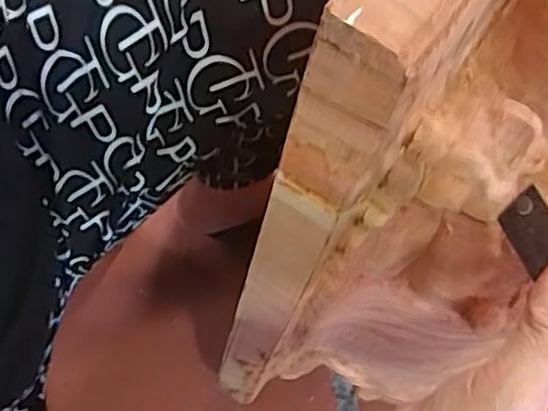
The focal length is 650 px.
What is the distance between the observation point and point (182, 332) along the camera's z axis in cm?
63.3

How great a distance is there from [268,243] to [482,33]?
0.142 metres

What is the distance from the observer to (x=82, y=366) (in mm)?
609

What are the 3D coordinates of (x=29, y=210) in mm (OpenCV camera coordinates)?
(-139, 3, 381)

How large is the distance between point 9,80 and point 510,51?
267 mm

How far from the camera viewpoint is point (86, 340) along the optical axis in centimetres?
62.2

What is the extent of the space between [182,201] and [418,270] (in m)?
0.318

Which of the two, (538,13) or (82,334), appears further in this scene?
(82,334)

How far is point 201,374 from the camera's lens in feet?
2.019

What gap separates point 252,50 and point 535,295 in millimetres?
178

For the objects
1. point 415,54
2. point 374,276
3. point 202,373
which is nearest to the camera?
point 415,54

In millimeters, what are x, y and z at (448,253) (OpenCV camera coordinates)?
(83, 23, 302)

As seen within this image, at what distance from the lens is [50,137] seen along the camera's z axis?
378 millimetres

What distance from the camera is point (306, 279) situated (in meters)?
0.334

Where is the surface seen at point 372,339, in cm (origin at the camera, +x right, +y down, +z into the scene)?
(5.9, 8.1, 38.4)

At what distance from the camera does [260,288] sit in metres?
0.372

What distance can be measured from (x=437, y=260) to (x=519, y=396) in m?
0.111

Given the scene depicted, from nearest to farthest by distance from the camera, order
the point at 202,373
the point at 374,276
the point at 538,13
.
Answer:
the point at 538,13
the point at 374,276
the point at 202,373

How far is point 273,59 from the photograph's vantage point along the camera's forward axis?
1.071ft

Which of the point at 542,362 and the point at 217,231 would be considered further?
the point at 217,231

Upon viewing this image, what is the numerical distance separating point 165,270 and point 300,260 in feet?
1.153

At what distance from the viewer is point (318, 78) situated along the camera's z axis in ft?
0.764

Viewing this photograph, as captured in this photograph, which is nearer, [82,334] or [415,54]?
[415,54]
